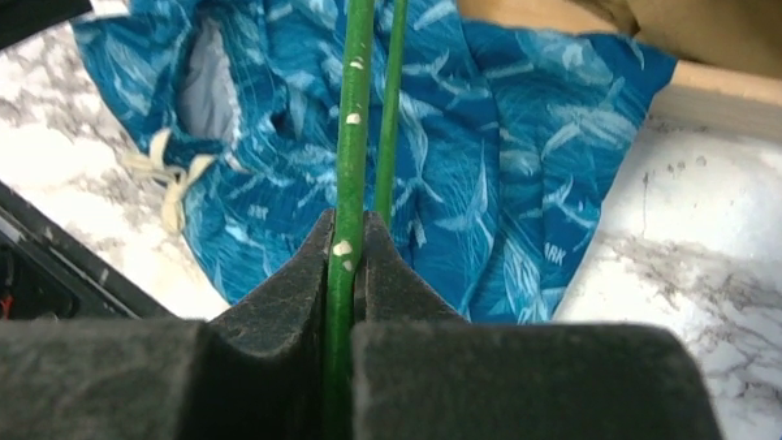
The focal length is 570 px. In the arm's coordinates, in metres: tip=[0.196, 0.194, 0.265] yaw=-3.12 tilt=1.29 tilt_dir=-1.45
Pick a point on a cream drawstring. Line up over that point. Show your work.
Cream drawstring: pixel (164, 173)
Spot straight below the gripper: (495, 323)
Offset right in the picture ≈ -0.245 m
Offset up in the picture ≈ 0.121 m
Picture right, in the arm's axes = (cos(yaw), sin(yaw)) = (cos(-3.12), sin(-3.12)) = (-1.000, -0.022)
Picture up, in the arm's axes = (-sin(yaw), cos(yaw)) = (0.022, -1.000)
Move = offset right × picture right + offset up × picture up = -0.245 × (-1.000, -0.022) + 0.121 × (0.022, -1.000) = (0.248, -0.116) m
Goal = tip + move = (0.196, 0.194) + (0.248, -0.116) = (0.444, 0.078) m
Length of the move = √(0.248² + (-0.116)²) = 0.274 m
Already lined up (within 0.02 m)? 0.274 ≥ 0.02, so no
